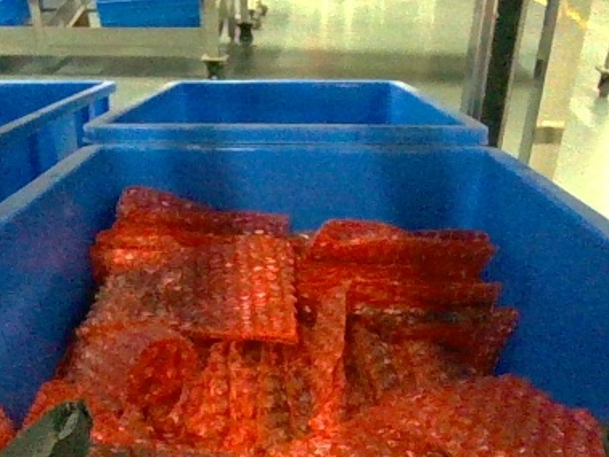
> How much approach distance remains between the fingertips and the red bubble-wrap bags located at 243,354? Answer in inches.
about 8.9 inches
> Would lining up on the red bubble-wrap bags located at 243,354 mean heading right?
no
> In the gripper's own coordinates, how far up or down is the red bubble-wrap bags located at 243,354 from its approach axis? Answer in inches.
down 6.3 inches
